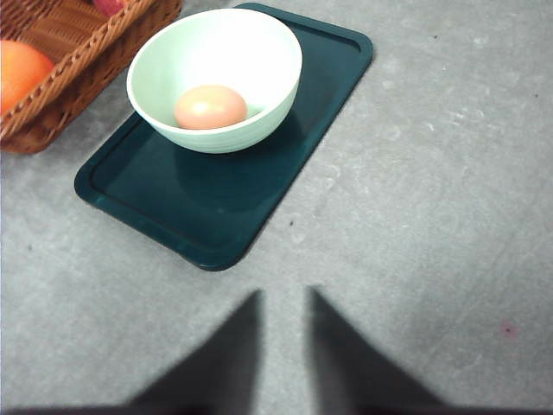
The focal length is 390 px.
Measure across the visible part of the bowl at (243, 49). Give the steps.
Physical size ~ 12.9 cm
Opposite edges: (127, 80), (298, 80)
Size in the image = 298 - 127 = 171 px
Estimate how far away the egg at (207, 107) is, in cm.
30.3
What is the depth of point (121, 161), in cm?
33.4
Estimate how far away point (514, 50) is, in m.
0.362
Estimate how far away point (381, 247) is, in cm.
28.1
